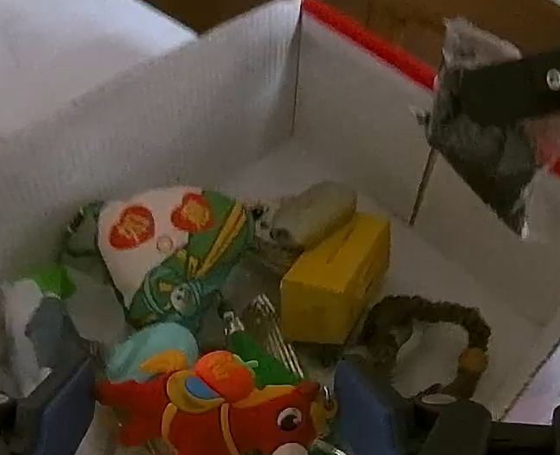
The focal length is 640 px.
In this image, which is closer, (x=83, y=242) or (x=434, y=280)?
(x=83, y=242)

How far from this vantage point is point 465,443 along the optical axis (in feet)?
0.290

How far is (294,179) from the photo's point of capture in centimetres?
39.5

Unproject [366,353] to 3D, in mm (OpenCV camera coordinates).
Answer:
(41, 60, 302)

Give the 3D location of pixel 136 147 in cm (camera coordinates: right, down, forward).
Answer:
(-7.1, -4.0, 31.4)

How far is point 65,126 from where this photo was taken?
0.895 ft

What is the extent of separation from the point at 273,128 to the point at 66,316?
0.182 meters

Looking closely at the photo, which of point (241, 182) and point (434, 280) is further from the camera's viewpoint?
point (241, 182)

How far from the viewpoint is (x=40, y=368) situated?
0.247m

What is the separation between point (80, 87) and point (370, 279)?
0.260m

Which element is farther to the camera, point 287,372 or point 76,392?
point 287,372

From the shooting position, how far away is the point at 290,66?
37.0 cm

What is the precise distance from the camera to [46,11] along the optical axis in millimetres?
504

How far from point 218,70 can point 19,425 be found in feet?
0.840

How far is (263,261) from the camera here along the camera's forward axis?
1.066 ft

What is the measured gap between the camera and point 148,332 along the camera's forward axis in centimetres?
25.2

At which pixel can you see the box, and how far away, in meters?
(134, 121), 0.303 meters

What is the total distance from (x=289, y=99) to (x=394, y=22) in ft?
0.871
